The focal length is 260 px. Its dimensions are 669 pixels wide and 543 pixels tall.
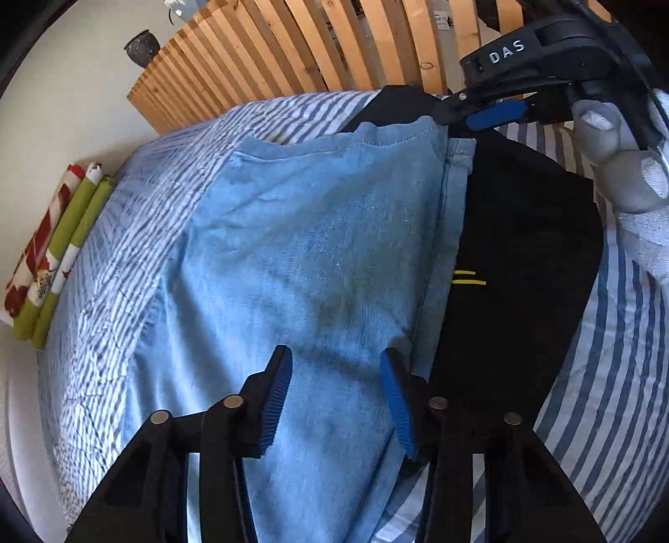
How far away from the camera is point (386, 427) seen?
0.351 ft

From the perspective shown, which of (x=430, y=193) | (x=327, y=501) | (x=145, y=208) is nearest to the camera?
(x=327, y=501)

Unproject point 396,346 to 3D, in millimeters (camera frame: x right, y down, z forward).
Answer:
(29, 32, 121)

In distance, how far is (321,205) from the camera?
0.172m

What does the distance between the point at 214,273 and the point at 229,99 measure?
25.99 inches

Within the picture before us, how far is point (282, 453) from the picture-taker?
0.119 metres

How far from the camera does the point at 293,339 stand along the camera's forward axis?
5.57 inches

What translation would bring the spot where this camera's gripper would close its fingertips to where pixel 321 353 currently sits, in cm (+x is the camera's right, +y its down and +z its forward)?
(-0.8, 0.3, 0.2)

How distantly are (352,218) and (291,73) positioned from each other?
45.7 cm

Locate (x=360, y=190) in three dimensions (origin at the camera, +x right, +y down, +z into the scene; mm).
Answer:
(16, -60, 162)

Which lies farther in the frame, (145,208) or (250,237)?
(145,208)

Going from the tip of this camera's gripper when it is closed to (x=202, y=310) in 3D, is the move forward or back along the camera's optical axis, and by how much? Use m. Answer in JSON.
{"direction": "forward", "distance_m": 0.063}

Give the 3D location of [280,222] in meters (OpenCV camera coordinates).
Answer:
(-0.042, -0.044, 0.186)

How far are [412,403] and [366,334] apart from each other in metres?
0.055

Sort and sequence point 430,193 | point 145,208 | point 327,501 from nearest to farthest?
point 327,501, point 430,193, point 145,208

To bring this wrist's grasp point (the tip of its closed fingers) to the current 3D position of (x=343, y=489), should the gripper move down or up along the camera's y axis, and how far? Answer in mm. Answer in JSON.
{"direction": "down", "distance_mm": 72}

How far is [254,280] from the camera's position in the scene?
171 millimetres

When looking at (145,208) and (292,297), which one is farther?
(145,208)

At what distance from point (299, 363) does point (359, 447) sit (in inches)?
2.21

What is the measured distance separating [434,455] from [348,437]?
0.213ft

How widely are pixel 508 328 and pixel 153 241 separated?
501 millimetres

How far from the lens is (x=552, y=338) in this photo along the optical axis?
0.124 m

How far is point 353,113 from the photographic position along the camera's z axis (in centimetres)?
30.8

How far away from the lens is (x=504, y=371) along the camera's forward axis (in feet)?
0.420

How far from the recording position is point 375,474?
0.103 meters

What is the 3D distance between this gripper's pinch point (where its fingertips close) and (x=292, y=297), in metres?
0.042
